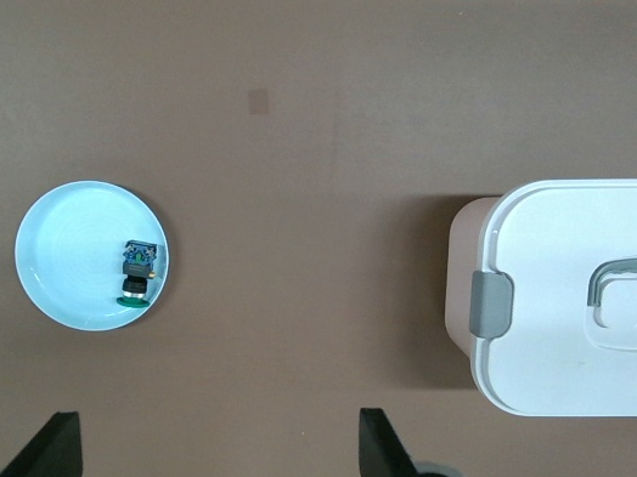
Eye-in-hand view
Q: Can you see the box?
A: yes
